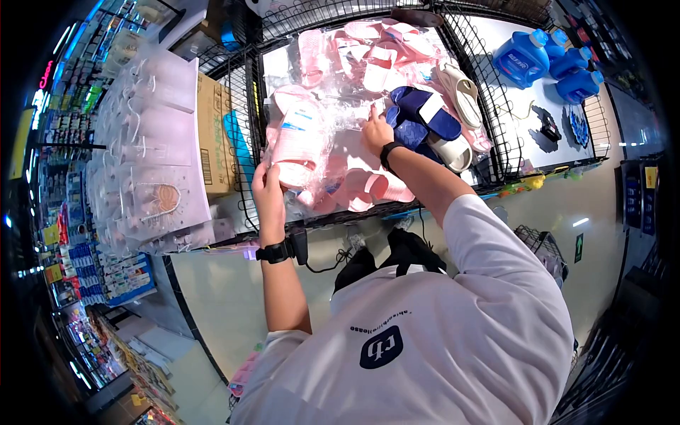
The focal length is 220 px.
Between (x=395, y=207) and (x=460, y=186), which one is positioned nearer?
(x=460, y=186)

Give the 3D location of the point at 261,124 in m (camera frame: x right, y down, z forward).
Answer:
(-0.303, -0.337, 0.762)

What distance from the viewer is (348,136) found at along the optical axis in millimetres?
715

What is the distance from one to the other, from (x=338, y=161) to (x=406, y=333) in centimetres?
58.7

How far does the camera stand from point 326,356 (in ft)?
0.792

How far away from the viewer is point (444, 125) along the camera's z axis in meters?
0.531

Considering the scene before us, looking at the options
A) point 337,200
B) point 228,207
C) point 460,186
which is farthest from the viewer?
point 228,207

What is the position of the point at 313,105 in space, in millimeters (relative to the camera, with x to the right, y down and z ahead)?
(-62, -250, 474)

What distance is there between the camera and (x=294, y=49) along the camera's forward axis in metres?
0.680

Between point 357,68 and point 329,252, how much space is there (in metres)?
1.211

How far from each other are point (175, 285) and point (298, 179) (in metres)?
2.669

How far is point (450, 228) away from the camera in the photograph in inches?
11.62

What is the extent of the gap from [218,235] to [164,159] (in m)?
0.371

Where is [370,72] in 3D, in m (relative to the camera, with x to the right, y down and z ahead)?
(0.098, -0.443, 0.590)

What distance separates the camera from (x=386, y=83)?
0.600 metres

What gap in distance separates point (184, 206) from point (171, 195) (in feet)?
0.193

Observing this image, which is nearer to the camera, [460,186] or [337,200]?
[460,186]

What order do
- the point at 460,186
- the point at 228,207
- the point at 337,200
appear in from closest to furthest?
the point at 460,186
the point at 337,200
the point at 228,207

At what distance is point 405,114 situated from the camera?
22.80 inches

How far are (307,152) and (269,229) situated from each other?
161mm

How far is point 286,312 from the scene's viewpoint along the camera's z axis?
1.255ft

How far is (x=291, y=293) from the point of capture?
1.283 feet
